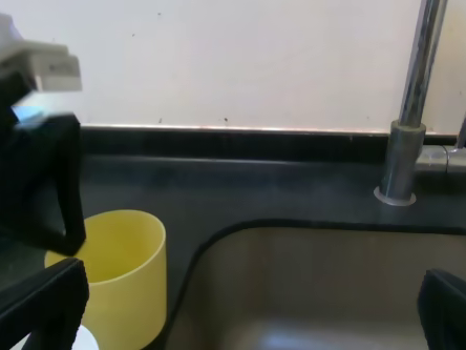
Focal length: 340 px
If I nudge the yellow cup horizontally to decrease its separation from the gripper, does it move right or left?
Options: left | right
right
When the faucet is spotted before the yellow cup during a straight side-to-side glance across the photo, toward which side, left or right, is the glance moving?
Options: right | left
left
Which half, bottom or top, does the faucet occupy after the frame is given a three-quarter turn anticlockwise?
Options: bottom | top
bottom
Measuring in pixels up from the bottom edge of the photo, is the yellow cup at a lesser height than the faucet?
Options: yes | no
yes
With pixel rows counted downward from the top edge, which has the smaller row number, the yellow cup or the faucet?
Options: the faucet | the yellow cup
the faucet
